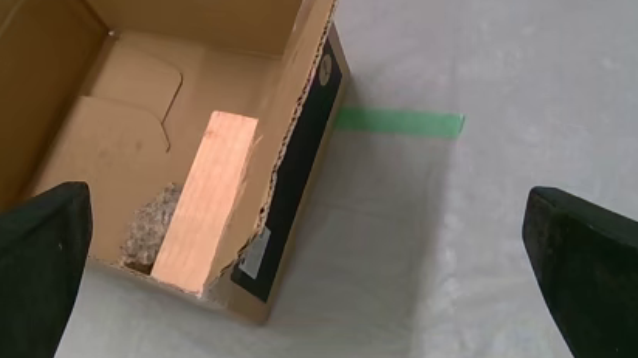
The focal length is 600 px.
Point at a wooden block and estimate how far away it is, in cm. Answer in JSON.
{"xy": [181, 267], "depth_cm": 38.0}
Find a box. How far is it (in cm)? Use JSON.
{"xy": [6, 73], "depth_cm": 45.6}
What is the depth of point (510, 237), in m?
0.374
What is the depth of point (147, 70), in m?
0.514
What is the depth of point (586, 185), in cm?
38.2
